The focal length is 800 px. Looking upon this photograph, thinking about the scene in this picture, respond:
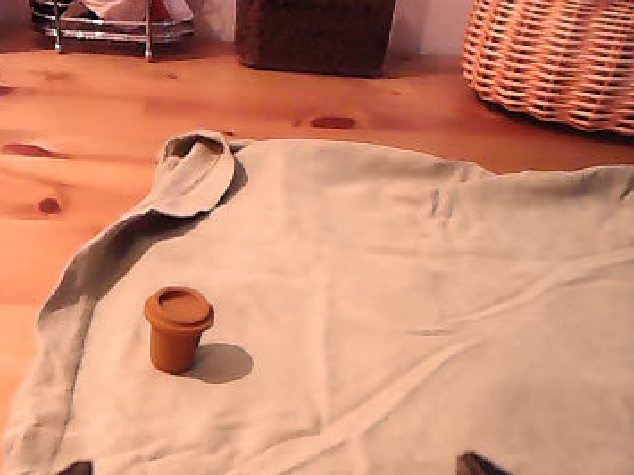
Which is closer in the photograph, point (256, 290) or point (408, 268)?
point (256, 290)

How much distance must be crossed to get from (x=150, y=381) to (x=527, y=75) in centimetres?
43.8

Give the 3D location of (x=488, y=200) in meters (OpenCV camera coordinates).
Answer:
(0.111, -0.023, 0.544)

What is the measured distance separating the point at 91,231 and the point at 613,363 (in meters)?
0.286

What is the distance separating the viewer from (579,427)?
0.352 metres

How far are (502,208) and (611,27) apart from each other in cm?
18.1

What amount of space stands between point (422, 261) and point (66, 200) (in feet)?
0.715

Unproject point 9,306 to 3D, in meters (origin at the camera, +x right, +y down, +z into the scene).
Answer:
(-0.151, 0.034, 0.385)

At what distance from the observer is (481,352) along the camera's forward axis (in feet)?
1.290

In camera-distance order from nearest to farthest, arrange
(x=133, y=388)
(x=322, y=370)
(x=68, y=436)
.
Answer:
(x=68, y=436), (x=133, y=388), (x=322, y=370)

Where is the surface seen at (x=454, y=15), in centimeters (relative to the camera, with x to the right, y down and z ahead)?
(13.3, -21.6, 83.0)

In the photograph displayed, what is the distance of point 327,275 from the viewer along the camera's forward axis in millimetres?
439

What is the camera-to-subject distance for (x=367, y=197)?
0.535m

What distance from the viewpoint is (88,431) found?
0.314 metres

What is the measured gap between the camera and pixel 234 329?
38.6 cm

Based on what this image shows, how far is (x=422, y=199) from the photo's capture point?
1.768ft

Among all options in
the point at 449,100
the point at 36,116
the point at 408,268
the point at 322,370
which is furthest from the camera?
the point at 449,100

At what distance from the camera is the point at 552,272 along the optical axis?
0.472m

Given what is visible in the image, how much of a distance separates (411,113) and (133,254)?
0.333 metres

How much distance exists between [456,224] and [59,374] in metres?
0.273

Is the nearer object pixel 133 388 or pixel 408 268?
pixel 133 388

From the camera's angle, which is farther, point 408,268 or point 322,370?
point 408,268

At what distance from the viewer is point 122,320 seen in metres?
0.381
